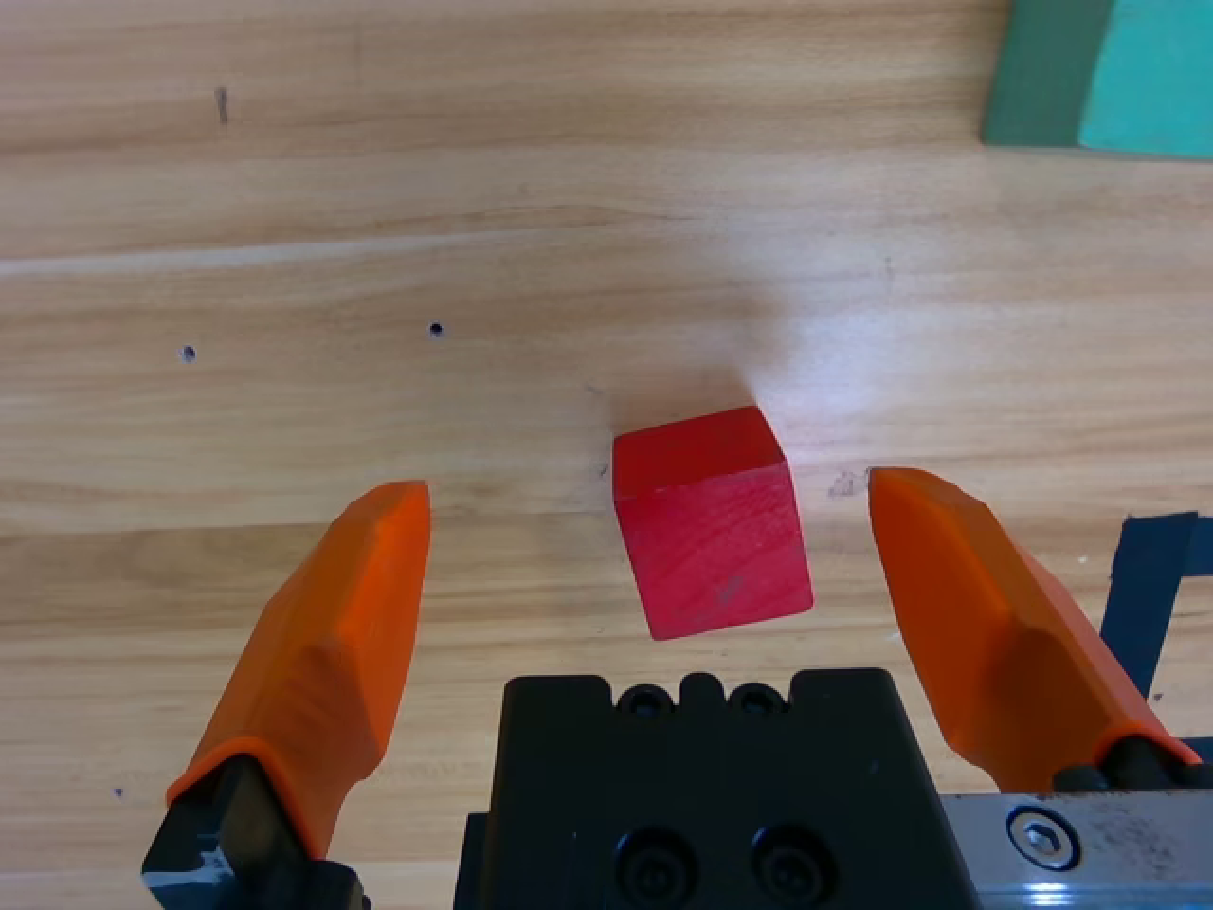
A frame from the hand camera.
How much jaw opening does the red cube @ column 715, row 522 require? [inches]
1.5 in

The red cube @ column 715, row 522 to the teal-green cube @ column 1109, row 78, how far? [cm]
11.1 cm

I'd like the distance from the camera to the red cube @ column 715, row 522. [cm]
16.7 cm

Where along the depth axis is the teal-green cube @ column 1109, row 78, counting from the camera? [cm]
13.2 cm

